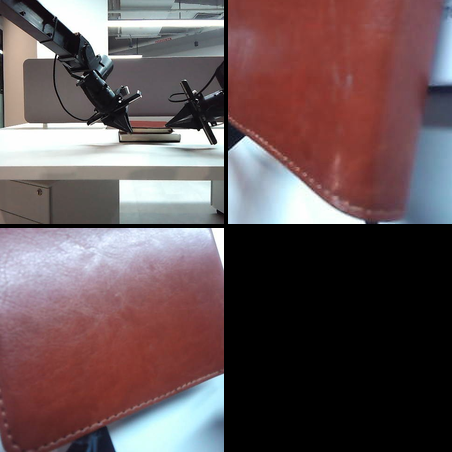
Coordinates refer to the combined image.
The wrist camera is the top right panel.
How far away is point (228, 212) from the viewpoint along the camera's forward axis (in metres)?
0.323

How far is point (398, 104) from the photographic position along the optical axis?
8.8 centimetres

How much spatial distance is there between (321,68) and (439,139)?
53 millimetres

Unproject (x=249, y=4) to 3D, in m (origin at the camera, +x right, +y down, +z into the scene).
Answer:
(-0.031, -0.036, 0.140)

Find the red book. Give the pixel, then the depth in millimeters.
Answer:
(324, 33), 100 millimeters

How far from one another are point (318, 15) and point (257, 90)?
0.039 metres

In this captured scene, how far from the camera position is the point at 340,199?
0.091 m

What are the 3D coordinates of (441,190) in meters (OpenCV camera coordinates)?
(0.031, 0.024, 0.134)

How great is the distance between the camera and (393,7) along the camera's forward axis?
0.279ft

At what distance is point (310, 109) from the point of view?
0.104 metres

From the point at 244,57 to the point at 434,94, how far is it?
0.064 meters

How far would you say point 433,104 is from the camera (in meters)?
0.137

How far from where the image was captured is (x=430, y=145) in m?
0.138

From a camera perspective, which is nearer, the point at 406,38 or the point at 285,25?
the point at 406,38

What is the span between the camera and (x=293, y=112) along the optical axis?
11.1 centimetres

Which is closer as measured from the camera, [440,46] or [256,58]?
[440,46]

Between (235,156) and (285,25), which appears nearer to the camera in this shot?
(285,25)

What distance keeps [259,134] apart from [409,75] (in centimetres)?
5.9
